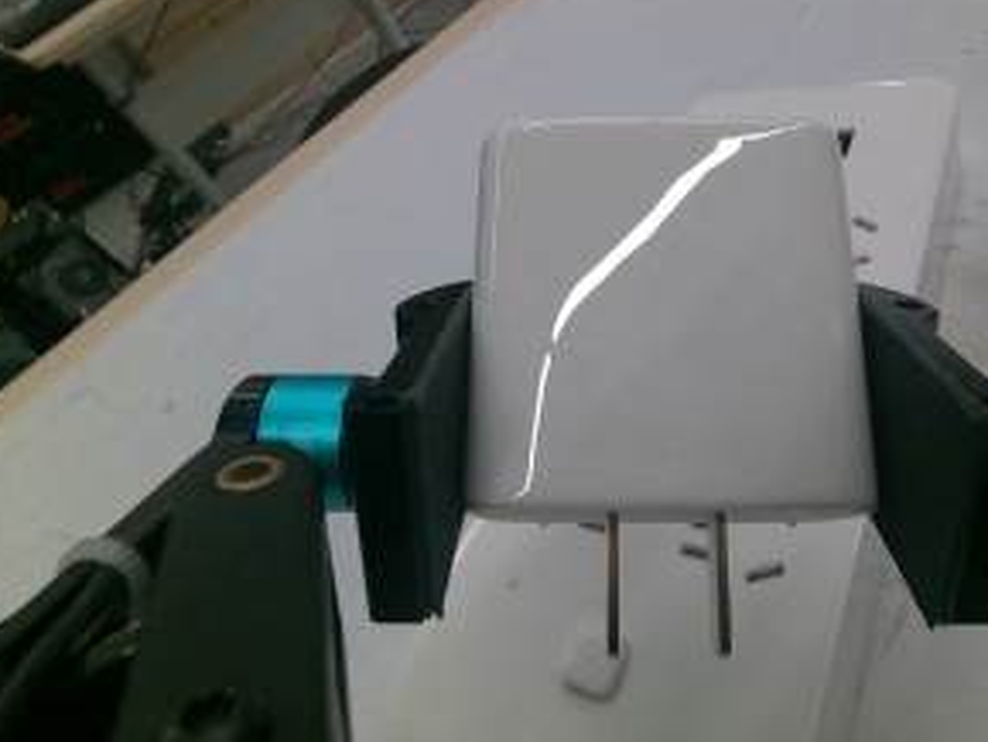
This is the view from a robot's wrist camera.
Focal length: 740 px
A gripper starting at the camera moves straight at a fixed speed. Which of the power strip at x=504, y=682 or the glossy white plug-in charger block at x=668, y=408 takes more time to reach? the power strip
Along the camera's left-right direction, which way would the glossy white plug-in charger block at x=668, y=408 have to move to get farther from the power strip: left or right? right
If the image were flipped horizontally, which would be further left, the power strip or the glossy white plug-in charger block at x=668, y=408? the glossy white plug-in charger block
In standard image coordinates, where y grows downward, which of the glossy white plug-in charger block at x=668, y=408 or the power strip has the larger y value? the power strip
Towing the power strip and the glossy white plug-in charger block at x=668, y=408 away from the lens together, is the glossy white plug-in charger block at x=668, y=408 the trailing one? yes
